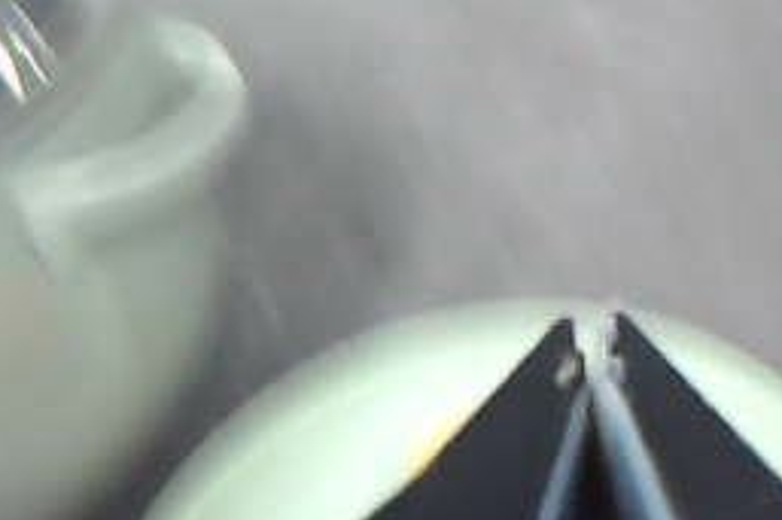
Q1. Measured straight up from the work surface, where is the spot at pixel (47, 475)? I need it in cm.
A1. Its height is 4.2 centimetres.

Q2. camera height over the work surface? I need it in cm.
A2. It's 32.3 centimetres up.

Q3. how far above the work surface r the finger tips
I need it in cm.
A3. The tips are 22.5 centimetres up.

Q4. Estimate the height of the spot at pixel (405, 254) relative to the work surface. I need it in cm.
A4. Its height is 0.0 centimetres.

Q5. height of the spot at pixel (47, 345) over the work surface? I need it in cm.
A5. Its height is 7.8 centimetres.

